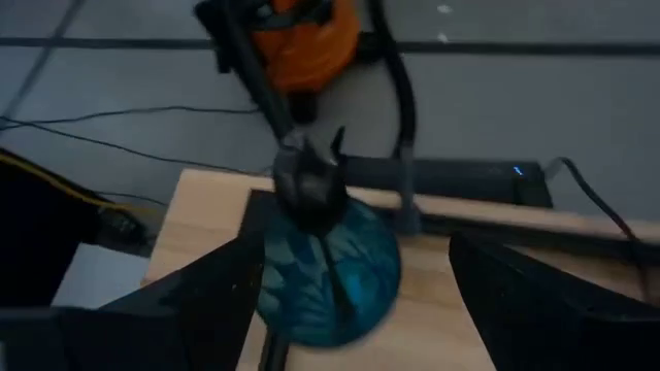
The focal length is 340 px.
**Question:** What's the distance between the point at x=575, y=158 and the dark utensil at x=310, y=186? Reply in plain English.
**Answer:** My estimate is 52.1 inches.

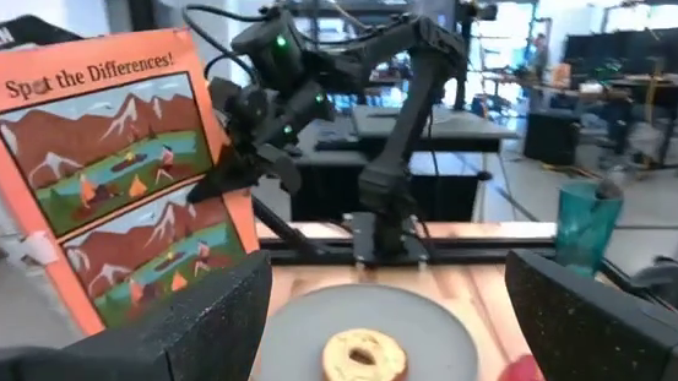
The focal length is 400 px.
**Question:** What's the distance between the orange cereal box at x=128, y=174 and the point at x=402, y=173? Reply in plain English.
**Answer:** My estimate is 16.3 inches.

